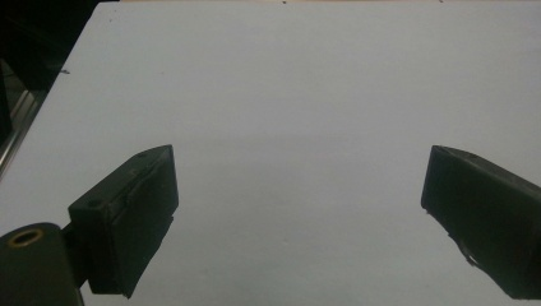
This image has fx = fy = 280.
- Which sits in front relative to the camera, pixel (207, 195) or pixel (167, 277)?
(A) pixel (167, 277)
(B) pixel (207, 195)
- (A)
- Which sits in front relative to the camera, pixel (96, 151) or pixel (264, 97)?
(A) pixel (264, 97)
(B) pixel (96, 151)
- (B)
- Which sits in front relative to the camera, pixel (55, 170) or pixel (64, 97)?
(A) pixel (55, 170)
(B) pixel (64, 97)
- (A)
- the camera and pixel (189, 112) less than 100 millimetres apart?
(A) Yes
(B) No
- (B)
